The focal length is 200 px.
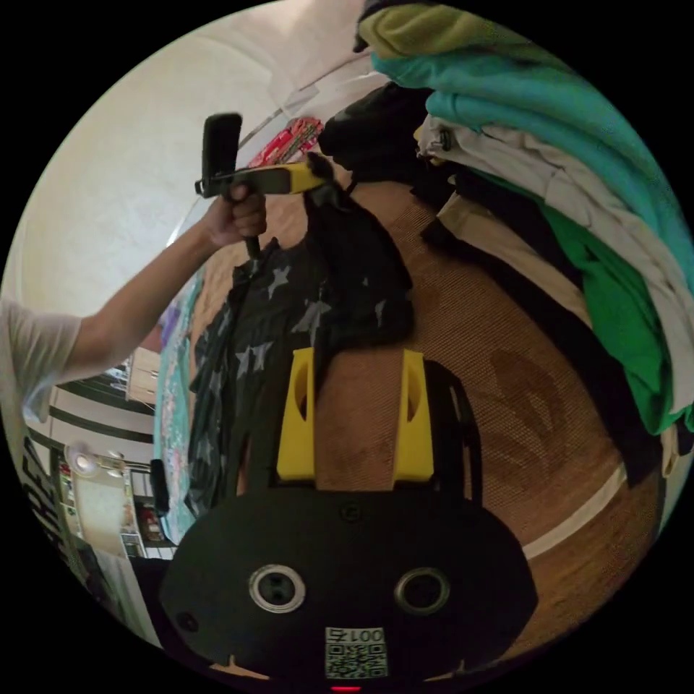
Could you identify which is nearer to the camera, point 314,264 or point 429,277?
point 429,277

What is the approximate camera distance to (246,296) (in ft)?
1.811

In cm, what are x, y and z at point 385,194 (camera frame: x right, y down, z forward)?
(7.4, -32.7, 33.6)

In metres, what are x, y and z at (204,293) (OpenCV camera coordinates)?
(-0.903, -0.384, 1.050)

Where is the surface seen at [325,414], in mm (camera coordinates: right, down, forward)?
(-34, 85, 283)

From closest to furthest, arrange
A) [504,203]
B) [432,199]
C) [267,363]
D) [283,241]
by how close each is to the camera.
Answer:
[504,203] < [432,199] < [267,363] < [283,241]

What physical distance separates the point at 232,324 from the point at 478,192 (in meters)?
0.634

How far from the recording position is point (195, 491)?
1.479 ft

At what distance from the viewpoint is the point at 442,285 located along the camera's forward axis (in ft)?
0.757

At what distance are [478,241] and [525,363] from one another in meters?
0.152

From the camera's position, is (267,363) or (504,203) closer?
(504,203)

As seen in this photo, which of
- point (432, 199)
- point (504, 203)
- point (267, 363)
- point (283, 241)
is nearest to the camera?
point (504, 203)

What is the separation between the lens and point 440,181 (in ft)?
0.724

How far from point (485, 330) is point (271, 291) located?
1.484ft

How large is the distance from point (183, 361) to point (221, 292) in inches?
17.74

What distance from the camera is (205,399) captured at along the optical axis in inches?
21.32

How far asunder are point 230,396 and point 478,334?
51.6cm

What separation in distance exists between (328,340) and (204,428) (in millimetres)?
517

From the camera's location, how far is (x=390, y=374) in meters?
0.243

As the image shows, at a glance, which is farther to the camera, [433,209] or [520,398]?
[433,209]

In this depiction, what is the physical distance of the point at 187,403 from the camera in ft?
2.344

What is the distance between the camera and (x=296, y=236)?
0.500 m

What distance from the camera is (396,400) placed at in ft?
0.749
